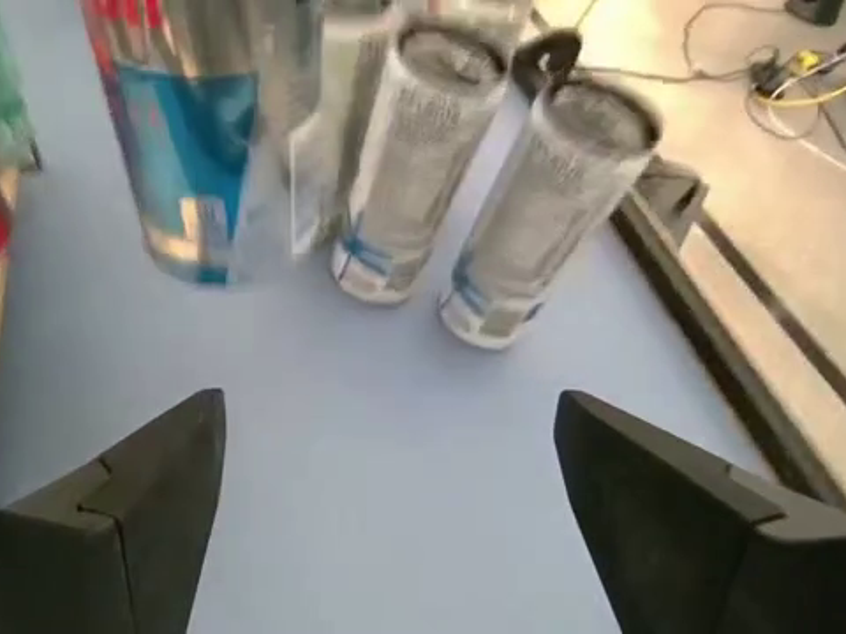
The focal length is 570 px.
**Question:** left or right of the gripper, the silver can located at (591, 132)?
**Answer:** That's right.

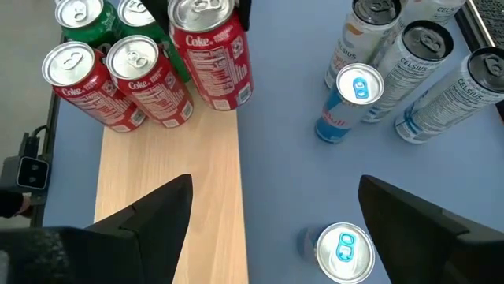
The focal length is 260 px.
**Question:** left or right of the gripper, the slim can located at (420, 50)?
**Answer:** That's right.

